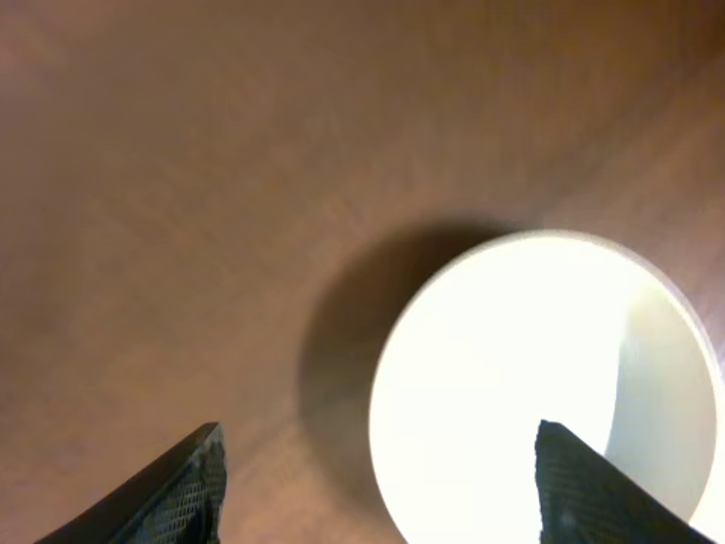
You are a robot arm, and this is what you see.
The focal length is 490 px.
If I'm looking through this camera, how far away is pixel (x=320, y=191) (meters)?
0.305
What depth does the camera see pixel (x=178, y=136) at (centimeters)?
29.9
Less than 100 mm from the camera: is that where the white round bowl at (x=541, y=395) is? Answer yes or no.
No
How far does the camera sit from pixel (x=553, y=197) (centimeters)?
31.9
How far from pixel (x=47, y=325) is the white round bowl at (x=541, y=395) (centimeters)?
30.3
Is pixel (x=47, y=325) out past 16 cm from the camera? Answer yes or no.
Yes
